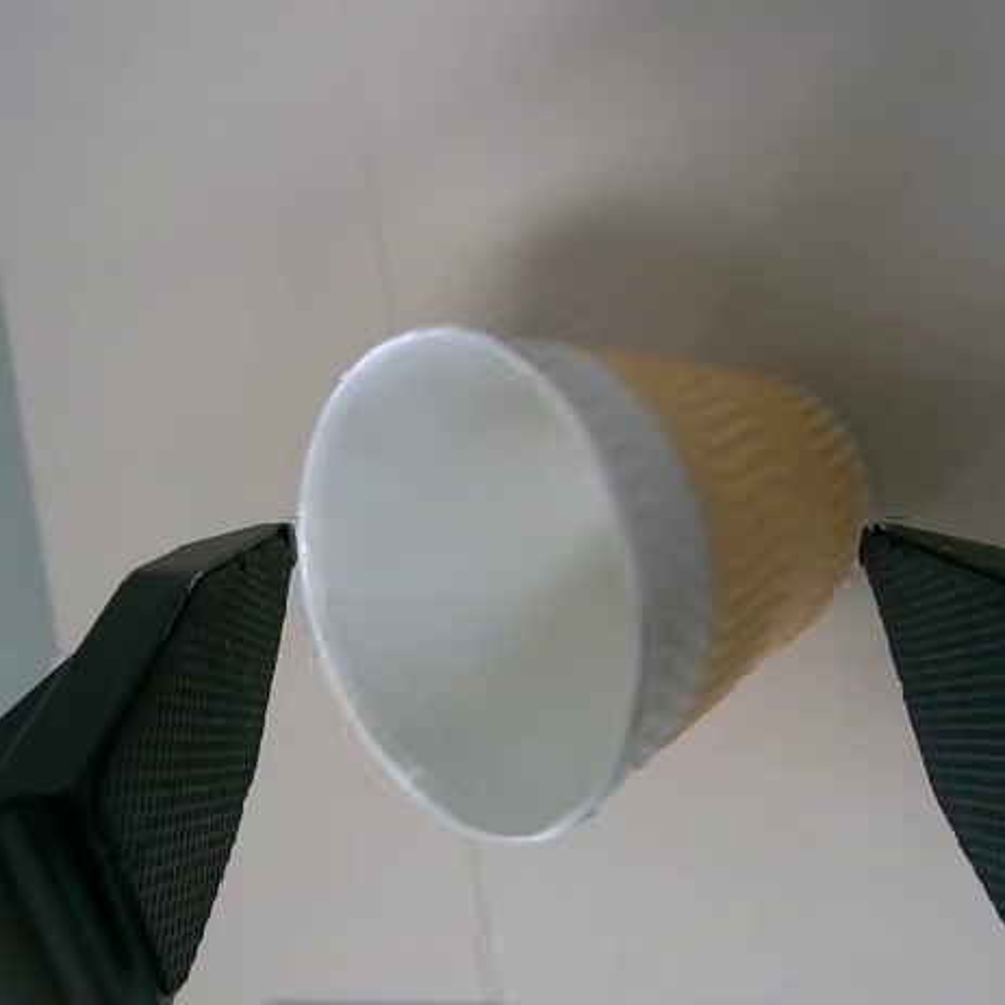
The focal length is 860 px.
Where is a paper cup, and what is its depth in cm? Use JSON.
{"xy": [465, 587], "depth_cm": 16.3}
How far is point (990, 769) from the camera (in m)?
0.079
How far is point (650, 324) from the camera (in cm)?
19.7
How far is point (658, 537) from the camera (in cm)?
10.8
